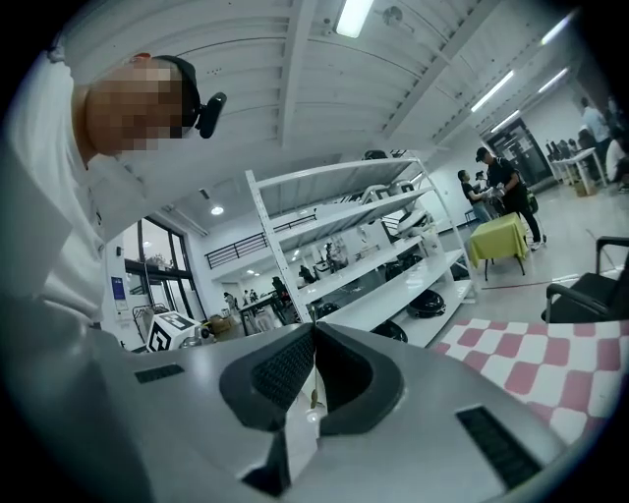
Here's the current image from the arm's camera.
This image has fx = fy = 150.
Prompt: Guess how far the point at x=194, y=272 is from the lens. Measure in feet.
Response: 16.2

Prompt: Based on this photo, what's the distance between the point at x=228, y=131 and the point at x=185, y=203 (feet)?
Response: 14.6

Prompt: i need the depth for the point at x=228, y=131
Measure in feet.
Response: 4.2

Prompt: I want to know how far the point at x=259, y=272 is from the camera. Measure in feet.
Response: 20.1

Prompt: So how far away from us is the point at x=212, y=312 in this picture (feet)?
Response: 16.0

Prompt: If I drew a straight line from the point at x=294, y=174 to the point at x=408, y=282, how long would it be (feet)?
Response: 4.8

